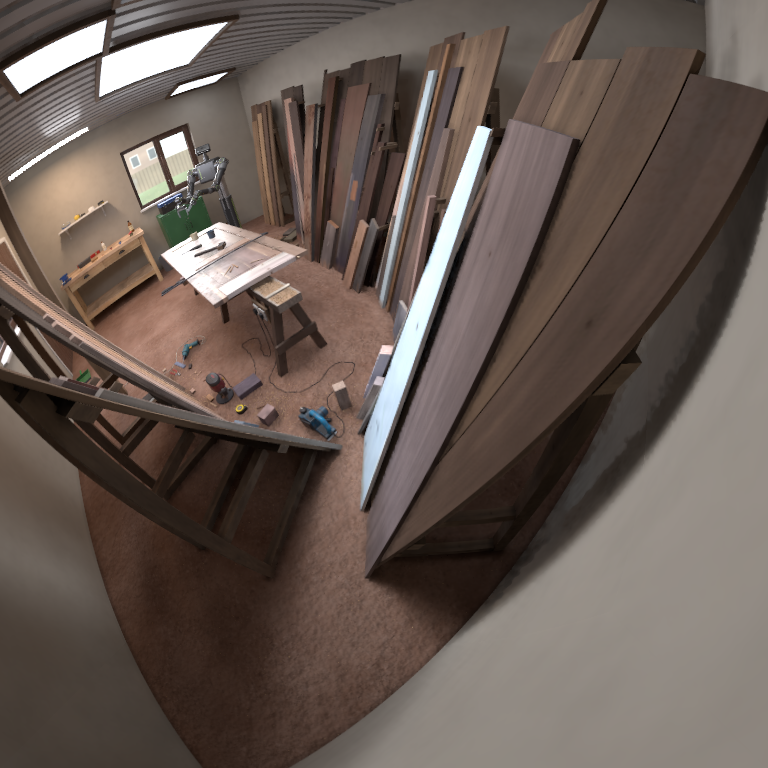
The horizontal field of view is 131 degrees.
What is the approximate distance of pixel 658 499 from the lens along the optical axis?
261 mm

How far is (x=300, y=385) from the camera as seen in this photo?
93.84 inches

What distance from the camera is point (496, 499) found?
65.23 inches

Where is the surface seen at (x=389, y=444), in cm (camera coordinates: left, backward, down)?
(-2.7, -160.3, 29.2)

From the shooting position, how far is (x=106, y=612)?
1205 mm

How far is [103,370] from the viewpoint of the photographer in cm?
229.8

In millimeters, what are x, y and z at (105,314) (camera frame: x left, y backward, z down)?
(4409, -3959, -1100)

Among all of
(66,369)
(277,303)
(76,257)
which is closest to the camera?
(277,303)

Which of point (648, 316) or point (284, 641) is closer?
point (648, 316)

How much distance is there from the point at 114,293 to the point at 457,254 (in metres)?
5.198

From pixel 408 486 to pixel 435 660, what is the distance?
0.750 m

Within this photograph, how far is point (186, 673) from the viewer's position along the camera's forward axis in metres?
1.087

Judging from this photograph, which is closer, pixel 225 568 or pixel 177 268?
pixel 225 568

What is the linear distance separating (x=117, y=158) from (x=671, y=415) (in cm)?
619.7

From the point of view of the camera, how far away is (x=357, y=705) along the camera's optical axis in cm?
102.1

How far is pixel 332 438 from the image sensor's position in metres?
2.048

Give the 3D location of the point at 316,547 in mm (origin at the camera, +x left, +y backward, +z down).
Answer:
(353, -1591, 854)

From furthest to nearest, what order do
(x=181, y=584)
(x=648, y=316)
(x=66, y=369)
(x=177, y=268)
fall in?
(x=66, y=369) > (x=177, y=268) > (x=181, y=584) > (x=648, y=316)

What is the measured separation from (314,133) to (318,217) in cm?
97.8

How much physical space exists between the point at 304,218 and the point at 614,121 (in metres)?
3.719

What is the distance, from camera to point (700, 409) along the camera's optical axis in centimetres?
25.9

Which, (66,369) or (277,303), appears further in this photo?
(66,369)

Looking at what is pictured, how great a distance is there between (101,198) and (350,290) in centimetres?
435.7
